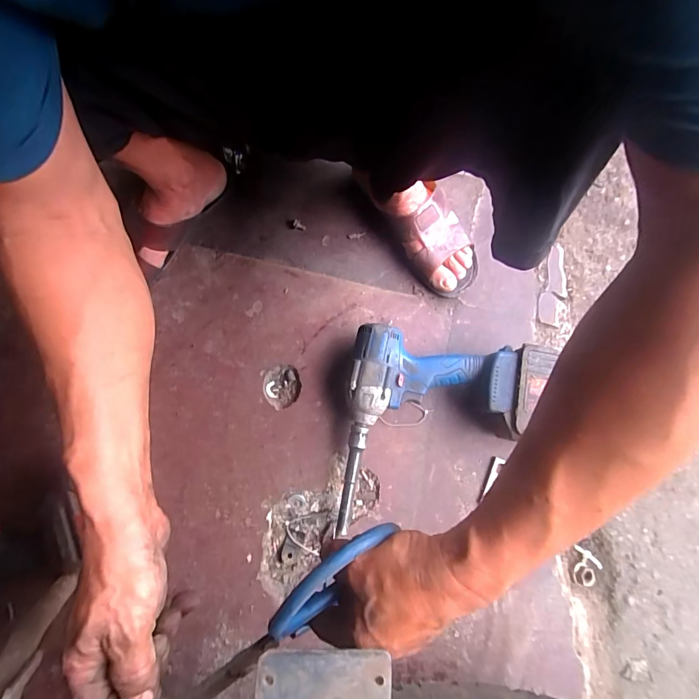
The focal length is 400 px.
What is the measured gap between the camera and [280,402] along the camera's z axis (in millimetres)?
535

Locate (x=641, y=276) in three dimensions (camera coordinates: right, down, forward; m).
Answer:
(0.136, -0.034, 0.190)

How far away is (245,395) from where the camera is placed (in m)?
0.536

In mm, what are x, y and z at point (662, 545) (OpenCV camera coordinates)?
(410, 257, 538)

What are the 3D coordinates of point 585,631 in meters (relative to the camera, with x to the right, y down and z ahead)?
(0.288, 0.345, 0.502)

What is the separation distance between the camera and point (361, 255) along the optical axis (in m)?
0.575

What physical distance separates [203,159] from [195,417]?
32.8 centimetres

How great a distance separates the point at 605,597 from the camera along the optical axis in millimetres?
518

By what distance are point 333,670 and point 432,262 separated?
1.458 ft

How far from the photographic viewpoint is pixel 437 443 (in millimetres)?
531

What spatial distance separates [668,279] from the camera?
17.4cm

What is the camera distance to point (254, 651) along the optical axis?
26.6 cm

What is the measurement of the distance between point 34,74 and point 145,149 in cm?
23.4

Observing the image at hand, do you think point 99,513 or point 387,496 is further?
point 387,496

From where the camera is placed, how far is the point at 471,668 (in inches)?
18.74

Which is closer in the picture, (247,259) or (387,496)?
(387,496)

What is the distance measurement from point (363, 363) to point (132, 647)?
12.90 inches

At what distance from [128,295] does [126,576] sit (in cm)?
18.8

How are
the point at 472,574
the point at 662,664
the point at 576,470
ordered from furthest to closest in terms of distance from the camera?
the point at 662,664
the point at 472,574
the point at 576,470

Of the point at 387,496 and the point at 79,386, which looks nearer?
the point at 79,386

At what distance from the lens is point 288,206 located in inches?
23.19

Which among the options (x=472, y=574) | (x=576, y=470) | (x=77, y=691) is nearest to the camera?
(x=576, y=470)

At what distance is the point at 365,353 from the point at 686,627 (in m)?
0.534
